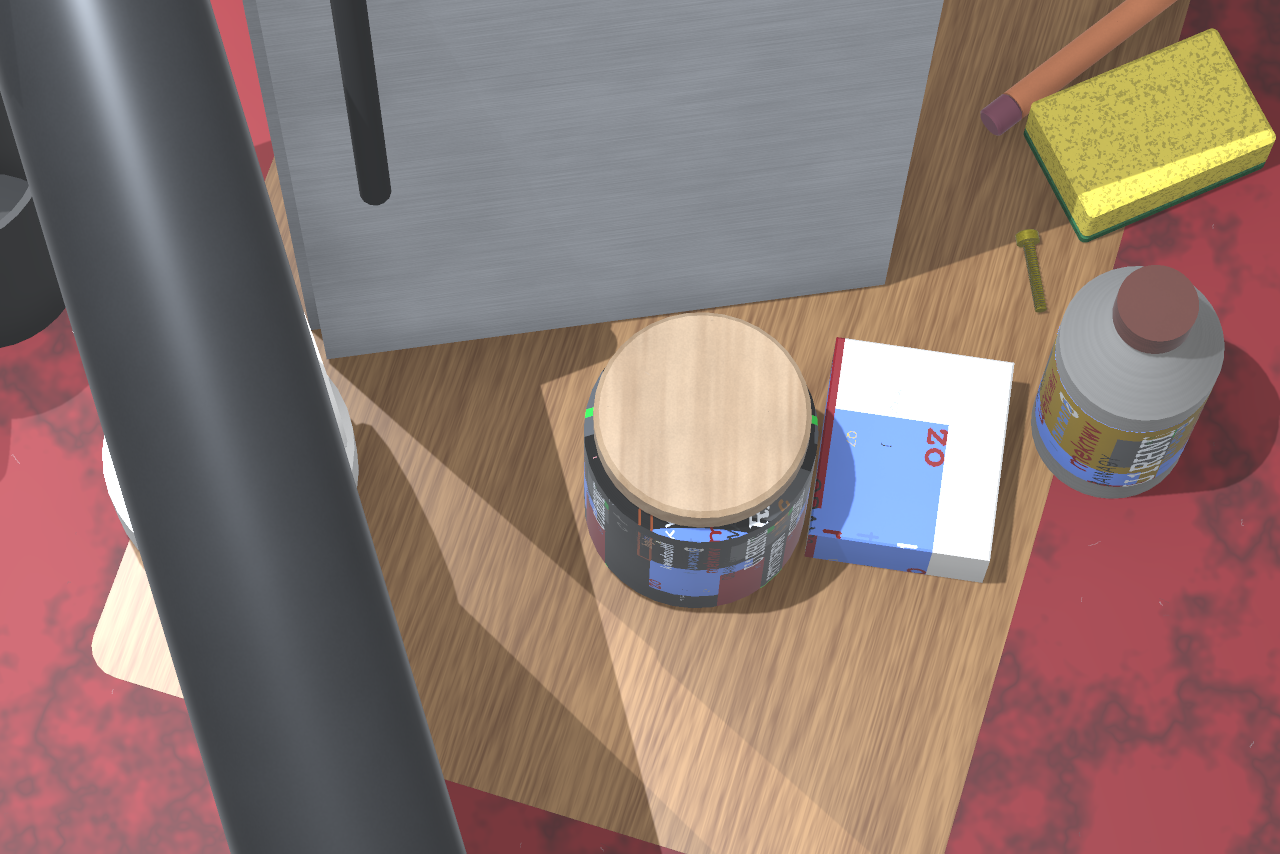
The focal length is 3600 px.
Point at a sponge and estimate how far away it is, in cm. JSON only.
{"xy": [1148, 135], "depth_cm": 144.9}
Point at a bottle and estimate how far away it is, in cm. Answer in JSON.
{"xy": [1126, 380], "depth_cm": 133.2}
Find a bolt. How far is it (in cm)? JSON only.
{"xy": [1034, 274], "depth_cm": 145.3}
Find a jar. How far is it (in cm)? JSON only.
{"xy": [698, 459], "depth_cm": 131.4}
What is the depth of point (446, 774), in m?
1.39
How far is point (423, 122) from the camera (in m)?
1.24
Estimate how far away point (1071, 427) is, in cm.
137.8
